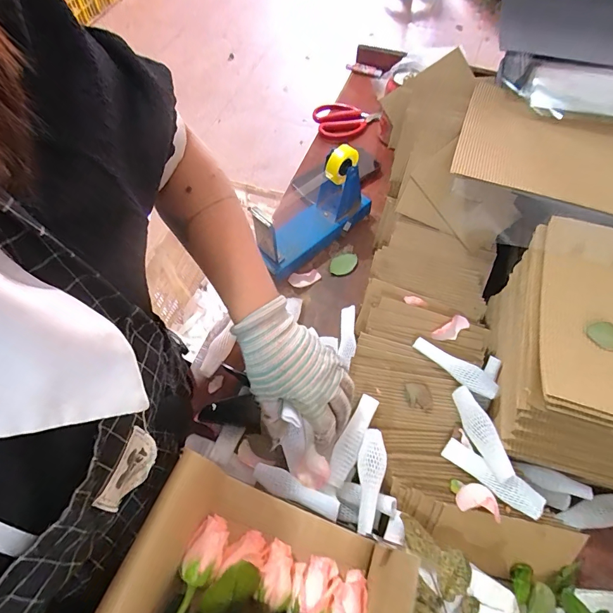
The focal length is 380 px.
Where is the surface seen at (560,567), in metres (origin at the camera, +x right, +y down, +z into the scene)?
(0.250, 0.257, 0.377)

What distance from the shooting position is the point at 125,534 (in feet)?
0.986

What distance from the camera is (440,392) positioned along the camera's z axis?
1.424 feet

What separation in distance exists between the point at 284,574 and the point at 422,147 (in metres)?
0.526

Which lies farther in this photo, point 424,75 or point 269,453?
point 424,75

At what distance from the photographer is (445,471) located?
0.391m

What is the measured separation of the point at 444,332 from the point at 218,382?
0.957ft

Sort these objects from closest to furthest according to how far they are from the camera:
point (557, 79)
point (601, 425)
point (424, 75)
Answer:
point (601, 425) → point (557, 79) → point (424, 75)

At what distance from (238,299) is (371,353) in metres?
0.193

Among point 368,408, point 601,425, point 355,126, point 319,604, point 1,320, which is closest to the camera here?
point 1,320

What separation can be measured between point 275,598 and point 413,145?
21.43 inches

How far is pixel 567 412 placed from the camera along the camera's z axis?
326 mm

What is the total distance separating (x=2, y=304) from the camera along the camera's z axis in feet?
0.465

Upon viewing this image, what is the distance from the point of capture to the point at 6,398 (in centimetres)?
15.4

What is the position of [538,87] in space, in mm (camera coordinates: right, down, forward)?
(315, -297, 519)

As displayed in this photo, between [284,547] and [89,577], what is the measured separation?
0.143 metres

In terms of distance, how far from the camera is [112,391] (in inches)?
6.94

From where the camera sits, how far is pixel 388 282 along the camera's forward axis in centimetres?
50.9

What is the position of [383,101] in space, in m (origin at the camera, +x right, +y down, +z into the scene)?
(0.128, -0.343, 0.638)

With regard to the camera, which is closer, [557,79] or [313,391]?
[313,391]

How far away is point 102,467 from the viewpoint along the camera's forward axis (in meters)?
0.200

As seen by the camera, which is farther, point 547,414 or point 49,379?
point 547,414

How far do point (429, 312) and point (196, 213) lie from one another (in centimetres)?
29.4
